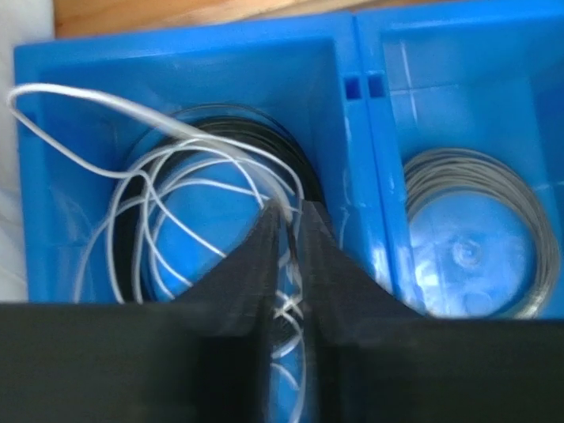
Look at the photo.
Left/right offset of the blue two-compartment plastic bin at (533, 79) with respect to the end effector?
Right: 0.159 meters.

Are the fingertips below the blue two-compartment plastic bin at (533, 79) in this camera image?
Yes.

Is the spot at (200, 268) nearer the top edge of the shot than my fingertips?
No.

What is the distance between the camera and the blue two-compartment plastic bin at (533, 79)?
0.340 meters.

